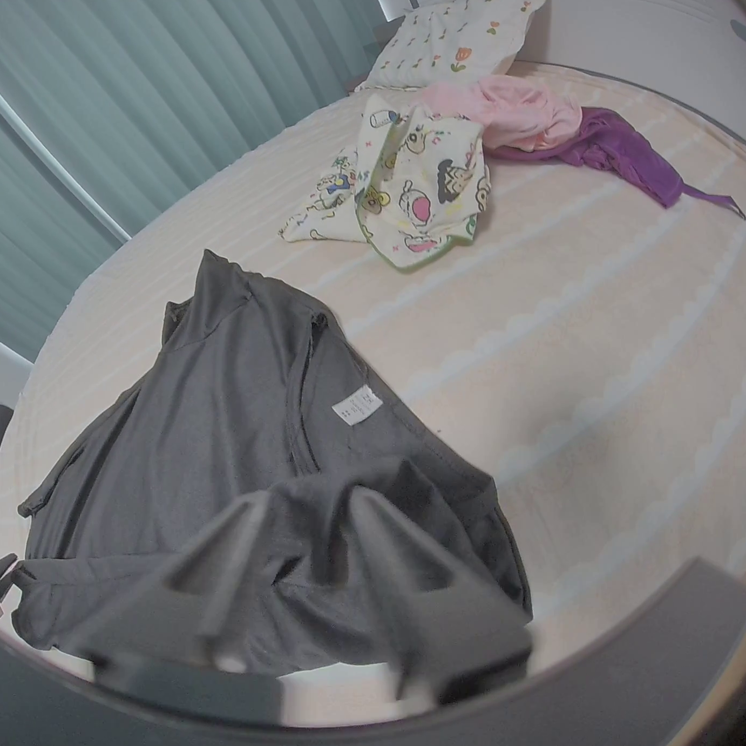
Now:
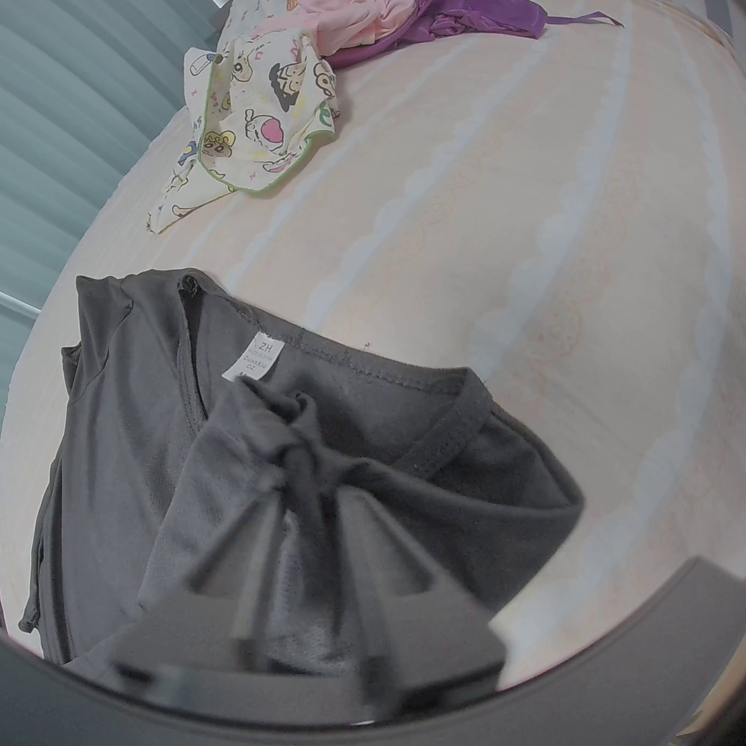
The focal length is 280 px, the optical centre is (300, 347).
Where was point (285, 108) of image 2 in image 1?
[441, 200]
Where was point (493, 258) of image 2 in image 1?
[540, 410]
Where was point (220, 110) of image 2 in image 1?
[383, 166]
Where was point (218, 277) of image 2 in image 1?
[341, 320]
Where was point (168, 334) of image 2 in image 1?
[288, 348]
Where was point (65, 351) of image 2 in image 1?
[170, 305]
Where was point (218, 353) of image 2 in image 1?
[326, 384]
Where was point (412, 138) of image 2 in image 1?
[529, 280]
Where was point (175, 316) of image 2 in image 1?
[296, 335]
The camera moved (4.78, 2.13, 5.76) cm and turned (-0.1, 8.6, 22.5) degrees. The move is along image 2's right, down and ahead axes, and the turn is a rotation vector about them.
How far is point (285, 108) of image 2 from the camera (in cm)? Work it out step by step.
Same point in image 1: (441, 200)
Lens distortion: too large to triangulate
Depth by eye ~ 18.8 cm
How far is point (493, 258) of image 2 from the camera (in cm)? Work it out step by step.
Same point in image 1: (540, 410)
Lens distortion: too large to triangulate
Depth by eye ~ 10.3 cm
